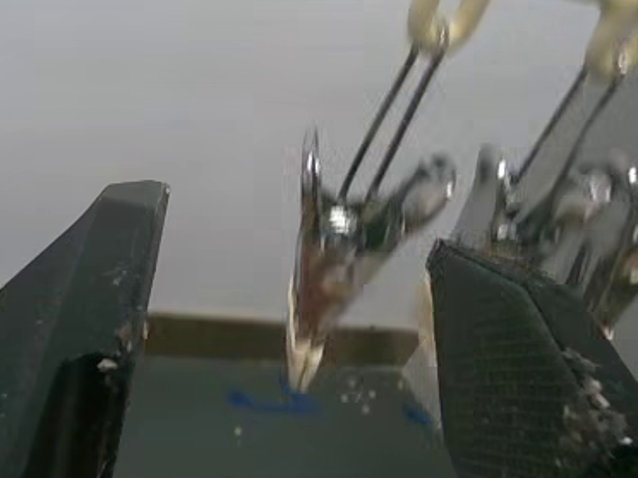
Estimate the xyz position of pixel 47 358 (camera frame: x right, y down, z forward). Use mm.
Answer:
(-26, 11, 62)

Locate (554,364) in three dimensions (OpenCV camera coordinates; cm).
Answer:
(2.5, 1.3, 7.6)

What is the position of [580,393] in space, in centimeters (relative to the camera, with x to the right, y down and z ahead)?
(2.6, 1.6, 7.1)

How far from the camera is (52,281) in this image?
0.231 ft

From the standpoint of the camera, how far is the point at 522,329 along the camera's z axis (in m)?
0.08

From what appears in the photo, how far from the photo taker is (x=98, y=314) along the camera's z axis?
0.07 m

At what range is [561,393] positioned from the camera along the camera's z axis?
2.89 inches

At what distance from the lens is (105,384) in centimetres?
6.4

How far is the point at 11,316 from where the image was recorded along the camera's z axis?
67 mm

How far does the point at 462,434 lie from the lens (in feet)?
0.29

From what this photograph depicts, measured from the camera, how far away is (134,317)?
0.221 ft

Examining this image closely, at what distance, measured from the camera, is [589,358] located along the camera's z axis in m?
0.08
